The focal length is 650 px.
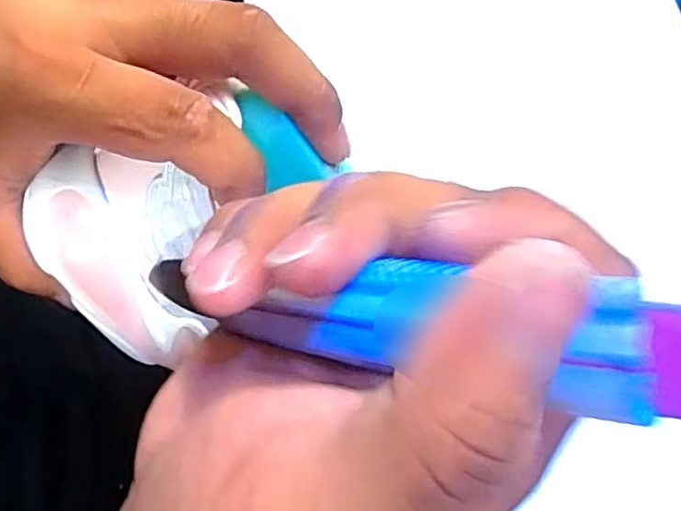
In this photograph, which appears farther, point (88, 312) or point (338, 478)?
point (88, 312)

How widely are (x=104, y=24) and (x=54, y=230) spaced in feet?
0.237

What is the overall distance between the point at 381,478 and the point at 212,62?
0.146m

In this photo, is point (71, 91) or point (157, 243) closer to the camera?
point (71, 91)

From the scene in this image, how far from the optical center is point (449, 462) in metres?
0.089

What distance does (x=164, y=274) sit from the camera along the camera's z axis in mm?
203

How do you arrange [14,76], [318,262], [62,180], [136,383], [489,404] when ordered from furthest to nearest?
1. [136,383]
2. [62,180]
3. [14,76]
4. [318,262]
5. [489,404]

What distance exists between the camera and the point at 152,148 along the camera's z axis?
18.9 centimetres

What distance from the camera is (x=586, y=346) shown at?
0.342 ft

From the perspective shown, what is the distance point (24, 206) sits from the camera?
0.218 metres

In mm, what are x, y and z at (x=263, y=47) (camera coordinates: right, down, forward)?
(-23, -63, 195)

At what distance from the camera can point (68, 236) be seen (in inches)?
8.60

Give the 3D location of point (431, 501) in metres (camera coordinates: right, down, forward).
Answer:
(0.013, 0.034, 0.090)

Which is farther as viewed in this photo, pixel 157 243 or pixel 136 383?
pixel 136 383

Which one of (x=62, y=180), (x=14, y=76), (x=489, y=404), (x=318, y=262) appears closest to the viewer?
(x=489, y=404)

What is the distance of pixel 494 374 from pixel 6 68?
163mm

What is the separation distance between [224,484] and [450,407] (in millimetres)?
42

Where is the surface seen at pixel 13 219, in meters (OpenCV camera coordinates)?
(-0.114, -0.013, 0.218)

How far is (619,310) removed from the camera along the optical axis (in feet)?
0.326

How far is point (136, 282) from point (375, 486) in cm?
15.6

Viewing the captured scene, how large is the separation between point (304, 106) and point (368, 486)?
0.140 metres

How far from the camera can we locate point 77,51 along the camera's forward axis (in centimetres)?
18.5

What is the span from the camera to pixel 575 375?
0.109 metres
